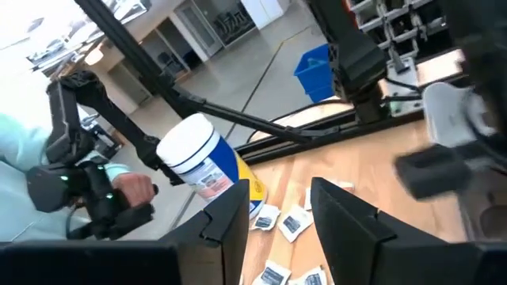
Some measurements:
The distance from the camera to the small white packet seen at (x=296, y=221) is 426mm.
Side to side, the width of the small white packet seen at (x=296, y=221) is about 52mm.
